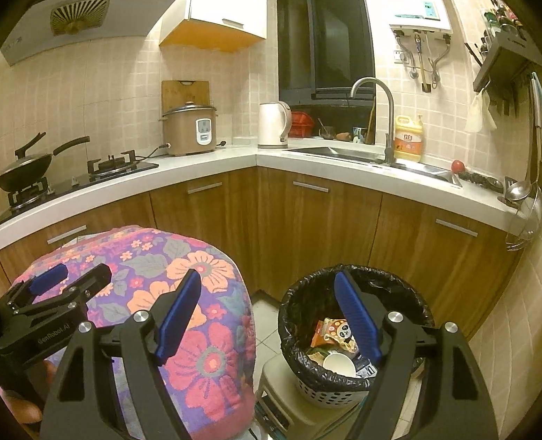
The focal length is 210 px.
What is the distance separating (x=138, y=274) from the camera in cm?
30.2

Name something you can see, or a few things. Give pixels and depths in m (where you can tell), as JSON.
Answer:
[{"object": "rice cooker", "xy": [190, 129], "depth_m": 0.850}, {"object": "wok", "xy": [23, 168]}, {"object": "wood-front kitchen counter", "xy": [305, 164], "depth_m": 0.695}, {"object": "kettle", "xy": [272, 124], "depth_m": 0.963}, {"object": "orange snack wrapper", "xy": [331, 331], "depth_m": 0.385}, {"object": "white paper cup", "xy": [338, 364], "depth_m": 0.295}]

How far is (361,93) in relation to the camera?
0.99 metres

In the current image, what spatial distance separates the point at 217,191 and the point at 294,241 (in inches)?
14.27

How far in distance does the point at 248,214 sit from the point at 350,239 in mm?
449

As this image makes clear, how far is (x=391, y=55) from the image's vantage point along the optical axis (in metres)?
0.74

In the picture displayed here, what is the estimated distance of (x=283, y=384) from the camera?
1.295 feet

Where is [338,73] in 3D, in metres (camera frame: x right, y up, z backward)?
(0.416, 0.899, -1.048)

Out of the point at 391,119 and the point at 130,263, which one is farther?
the point at 391,119

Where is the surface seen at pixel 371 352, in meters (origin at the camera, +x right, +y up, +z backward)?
(0.039, -0.051, -0.064)

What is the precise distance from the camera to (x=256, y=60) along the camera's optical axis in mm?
1097

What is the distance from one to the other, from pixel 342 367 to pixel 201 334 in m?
0.25

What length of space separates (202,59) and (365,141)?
1118mm

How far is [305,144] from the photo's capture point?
3.980ft

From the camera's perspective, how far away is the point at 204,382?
158mm

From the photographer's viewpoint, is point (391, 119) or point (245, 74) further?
point (245, 74)

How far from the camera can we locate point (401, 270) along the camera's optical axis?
57.2 cm

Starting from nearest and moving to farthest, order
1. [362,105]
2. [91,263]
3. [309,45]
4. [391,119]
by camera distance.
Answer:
[91,263] → [391,119] → [362,105] → [309,45]
